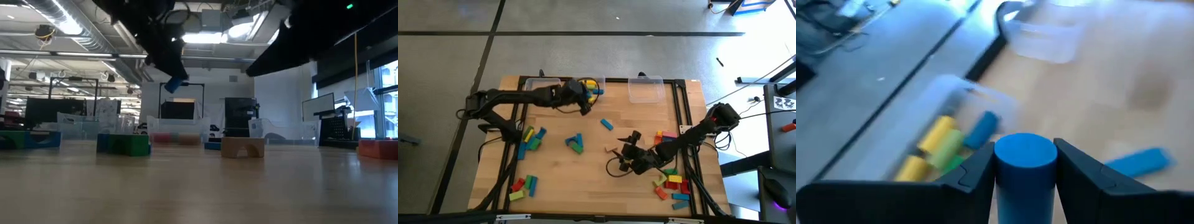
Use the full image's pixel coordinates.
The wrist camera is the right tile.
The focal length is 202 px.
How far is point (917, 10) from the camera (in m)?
2.30
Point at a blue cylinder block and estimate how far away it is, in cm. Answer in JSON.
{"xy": [1025, 169], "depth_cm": 8.1}
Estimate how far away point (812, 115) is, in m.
1.78
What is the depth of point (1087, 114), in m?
0.30
